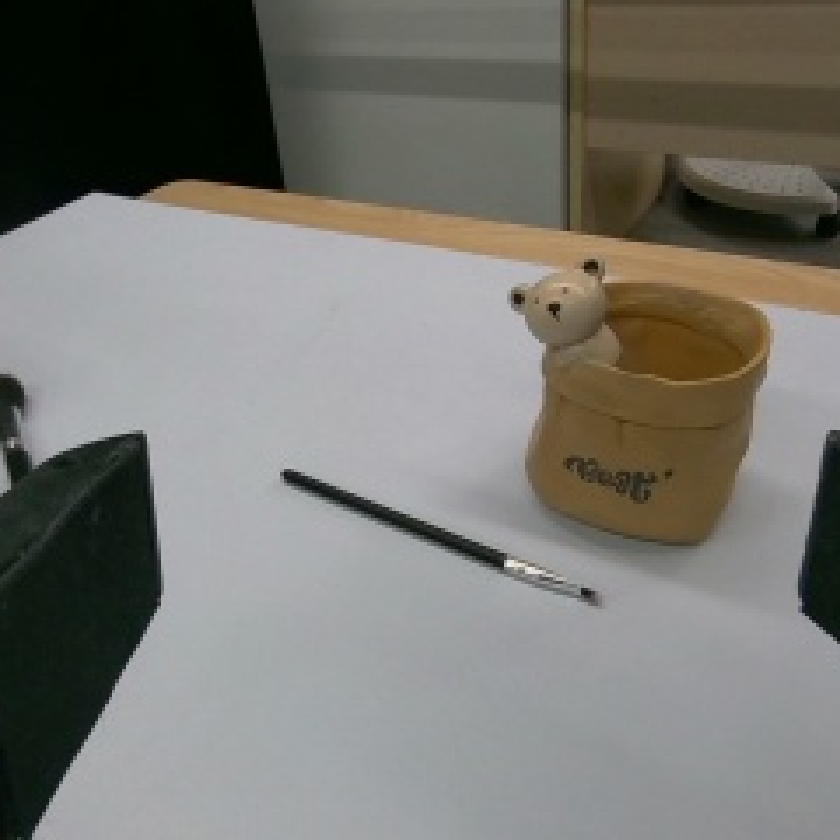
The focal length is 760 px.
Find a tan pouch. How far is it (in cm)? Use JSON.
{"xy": [642, 428], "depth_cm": 25.7}
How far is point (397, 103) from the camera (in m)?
1.67
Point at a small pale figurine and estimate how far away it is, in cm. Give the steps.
Location: (558, 306)
Endpoints: (556, 273), (572, 362)
Size in pixels = √((572 - 556)² + (362 - 273)²) = 90 px
Real size ≈ 3.1 cm
Distance = focal length × real size / size in pixels = 760 × 3.1 / 90 = 26.2 cm
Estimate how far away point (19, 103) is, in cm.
137.6
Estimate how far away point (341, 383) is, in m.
0.40
